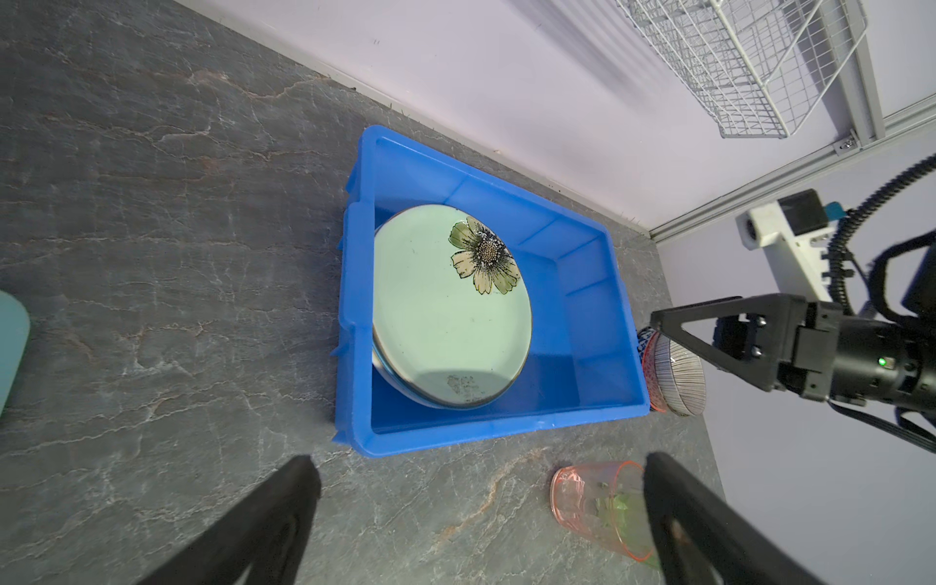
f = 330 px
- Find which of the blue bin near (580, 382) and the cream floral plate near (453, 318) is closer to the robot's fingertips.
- the cream floral plate
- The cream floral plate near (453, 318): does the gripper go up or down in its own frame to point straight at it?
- down
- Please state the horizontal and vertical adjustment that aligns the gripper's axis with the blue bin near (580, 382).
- right: 0.158 m, down: 0.241 m
